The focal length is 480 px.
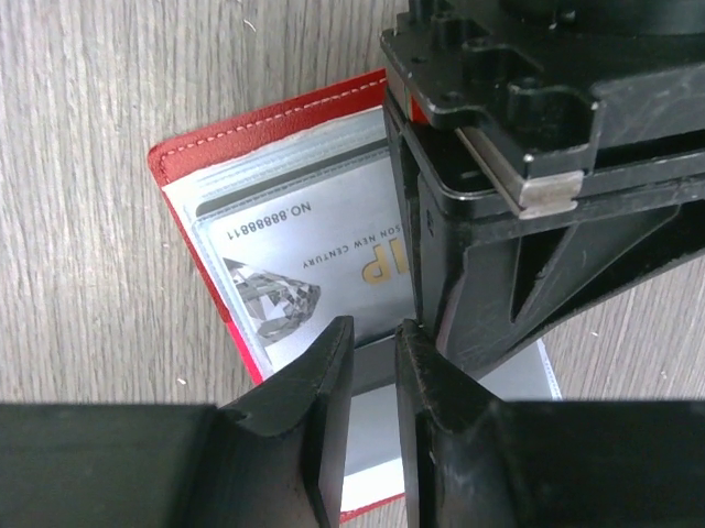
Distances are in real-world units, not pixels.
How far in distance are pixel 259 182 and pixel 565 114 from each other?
8.6cm

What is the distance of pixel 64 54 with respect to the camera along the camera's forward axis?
132 millimetres

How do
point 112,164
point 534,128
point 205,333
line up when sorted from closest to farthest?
point 534,128
point 112,164
point 205,333

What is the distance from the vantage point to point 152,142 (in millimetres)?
142

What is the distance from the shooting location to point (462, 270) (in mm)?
93

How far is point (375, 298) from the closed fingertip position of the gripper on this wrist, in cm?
1.0

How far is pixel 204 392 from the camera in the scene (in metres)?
0.169

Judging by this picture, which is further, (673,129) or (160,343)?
(160,343)

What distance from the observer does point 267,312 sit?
0.477 feet

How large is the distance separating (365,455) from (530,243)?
111mm

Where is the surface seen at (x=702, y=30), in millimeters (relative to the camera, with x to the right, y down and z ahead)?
(52, -35, 68)

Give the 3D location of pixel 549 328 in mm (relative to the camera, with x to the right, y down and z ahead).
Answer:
(52, 17, 123)

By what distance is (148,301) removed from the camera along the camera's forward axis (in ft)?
0.511

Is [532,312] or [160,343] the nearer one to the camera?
[532,312]

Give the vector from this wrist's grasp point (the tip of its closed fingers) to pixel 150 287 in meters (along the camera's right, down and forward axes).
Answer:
(-0.070, -0.012, 0.006)

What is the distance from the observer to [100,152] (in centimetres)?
14.1

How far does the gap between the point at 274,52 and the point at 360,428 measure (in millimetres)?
128

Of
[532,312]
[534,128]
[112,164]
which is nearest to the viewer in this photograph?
[534,128]

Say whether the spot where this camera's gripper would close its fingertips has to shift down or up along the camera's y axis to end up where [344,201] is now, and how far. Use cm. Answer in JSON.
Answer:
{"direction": "up", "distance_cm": 3.8}

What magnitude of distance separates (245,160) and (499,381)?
119 millimetres

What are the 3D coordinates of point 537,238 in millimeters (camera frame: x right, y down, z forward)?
(39, -5, 98)

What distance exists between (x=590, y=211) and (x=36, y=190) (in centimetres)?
14.5

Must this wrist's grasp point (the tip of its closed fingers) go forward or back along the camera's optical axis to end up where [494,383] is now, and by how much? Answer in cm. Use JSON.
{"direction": "forward", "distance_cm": 2.4}

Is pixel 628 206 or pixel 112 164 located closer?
pixel 628 206

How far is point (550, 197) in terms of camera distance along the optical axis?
64mm

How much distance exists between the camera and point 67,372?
0.158m

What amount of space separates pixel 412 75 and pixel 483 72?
0.53 inches
